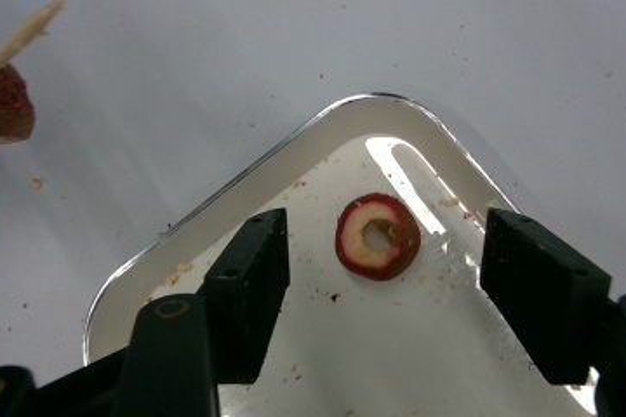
Operator: In image coordinates, must the white tray at pixel [400, 346] move up or down to reach the fruit at pixel [376, 233]?
Robot: Up
Operator: Does the fruit at pixel [376, 233] measure wider than 15mm? Return a boolean.
Robot: True
